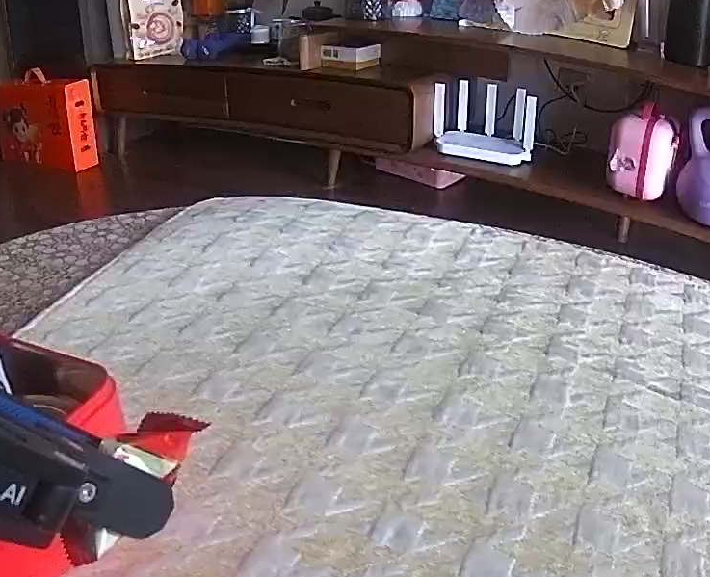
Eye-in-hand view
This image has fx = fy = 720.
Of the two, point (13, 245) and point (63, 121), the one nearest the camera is point (13, 245).
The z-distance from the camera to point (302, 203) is 604 mm.
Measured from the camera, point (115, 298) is 492 mm away.
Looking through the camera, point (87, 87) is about 2191 mm away.
